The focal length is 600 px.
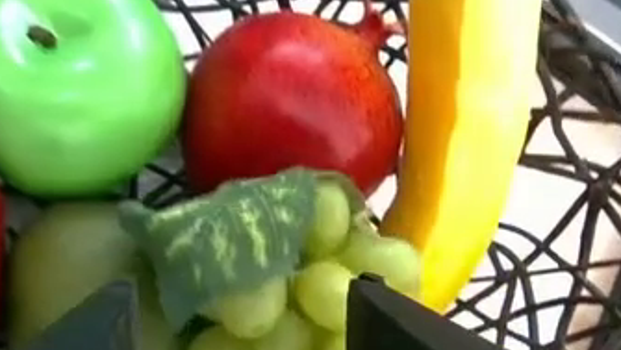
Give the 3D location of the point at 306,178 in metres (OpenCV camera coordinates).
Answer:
(-0.002, 0.001, 0.164)

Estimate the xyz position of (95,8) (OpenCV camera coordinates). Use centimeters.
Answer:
(-6.7, -5.2, 18.1)

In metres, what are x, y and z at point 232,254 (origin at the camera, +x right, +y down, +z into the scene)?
(-0.021, 0.021, 0.157)

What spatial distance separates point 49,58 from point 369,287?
0.126 meters

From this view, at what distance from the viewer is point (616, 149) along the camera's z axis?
1.102 feet

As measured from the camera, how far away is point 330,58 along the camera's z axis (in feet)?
0.661

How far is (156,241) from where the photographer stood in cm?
16.2

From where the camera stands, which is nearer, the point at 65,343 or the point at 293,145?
the point at 65,343

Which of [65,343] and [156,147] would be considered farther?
[156,147]

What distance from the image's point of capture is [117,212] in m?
0.175

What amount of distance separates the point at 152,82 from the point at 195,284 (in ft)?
0.223

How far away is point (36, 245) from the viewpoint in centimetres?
17.0

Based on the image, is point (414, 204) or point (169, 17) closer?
point (414, 204)

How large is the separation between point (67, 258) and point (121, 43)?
67 mm

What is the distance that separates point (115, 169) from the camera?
7.37 inches

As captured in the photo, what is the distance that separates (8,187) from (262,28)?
101 mm

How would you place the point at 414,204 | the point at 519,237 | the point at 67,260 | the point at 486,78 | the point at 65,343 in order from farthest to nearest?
the point at 519,237, the point at 414,204, the point at 486,78, the point at 67,260, the point at 65,343

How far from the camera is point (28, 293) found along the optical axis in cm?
16.5

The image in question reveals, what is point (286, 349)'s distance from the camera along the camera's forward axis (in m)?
0.166

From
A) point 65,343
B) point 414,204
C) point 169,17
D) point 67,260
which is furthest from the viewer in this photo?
point 169,17

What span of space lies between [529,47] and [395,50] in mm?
46

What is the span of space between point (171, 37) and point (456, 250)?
0.121 metres

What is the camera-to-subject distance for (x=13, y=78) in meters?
0.169
